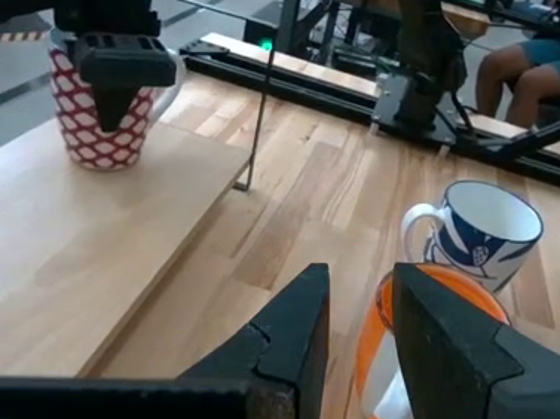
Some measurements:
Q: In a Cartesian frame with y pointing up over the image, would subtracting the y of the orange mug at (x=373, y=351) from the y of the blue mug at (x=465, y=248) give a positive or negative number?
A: Positive
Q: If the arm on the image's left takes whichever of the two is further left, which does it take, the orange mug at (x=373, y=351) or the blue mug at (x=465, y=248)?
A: The orange mug
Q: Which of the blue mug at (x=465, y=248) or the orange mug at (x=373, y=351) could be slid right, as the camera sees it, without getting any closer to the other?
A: The blue mug
